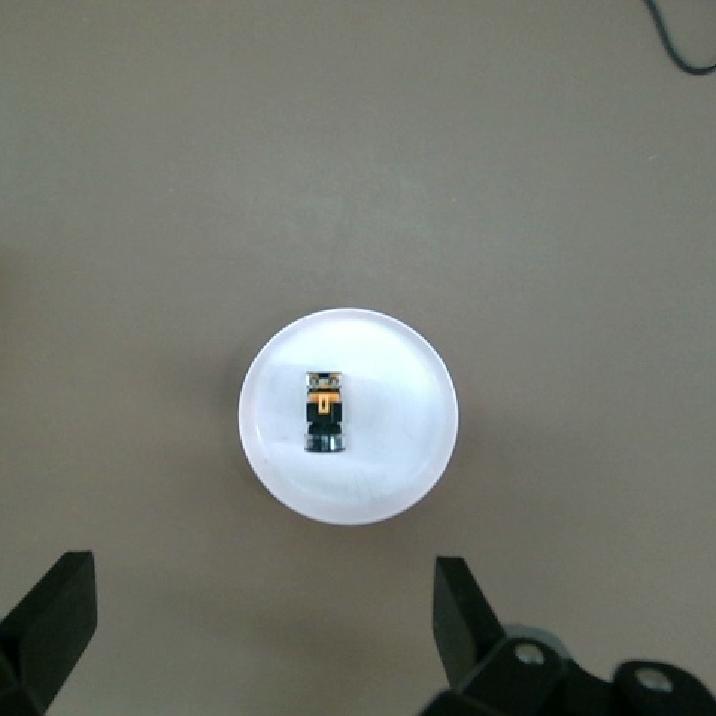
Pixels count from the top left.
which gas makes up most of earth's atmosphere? Nitrogen
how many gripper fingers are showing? Two gripper fingers are showing.
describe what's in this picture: A small black and orange part with a clear end sits on a round white plate on a plain greyish-brown surface, with black gripper fingers at the bottom edge.
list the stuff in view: A round white plate, a small black and orange part, two black gripper fingers and a bit of dark cable.
Distance the end effector must still advance to draw even with the switch seen at <325, 412>? about 30.4 centimeters
Is the tool tip left of the switch seen at <325, 412>? Answer yes or no. yes
Q: how far are the fingertips from the plate seen at <407, 448>? about 34.8 centimeters
